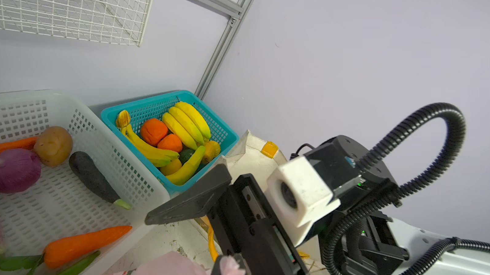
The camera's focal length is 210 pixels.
Q1. When listing objects in order starting from the image's right edge, does the onion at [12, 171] come before or after the gripper?
A1. after

Q2. If the column index for the eggplant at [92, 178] were accidentally copied from the onion, would it be too small or too large, with columns numbered left to right?
A2. too small

Q3. Hand placement for shoving the eggplant away from the gripper: left or right side of it, from the camera's view?
A3. right

Q4. The white basket at [57, 209] lands on which side, right or left, if the image is flipped top-to-bottom?
A4. left

Q5. Which side of centre, right or left, is the only one the part of the white basket at [57, 209] is absent from?
A5. right

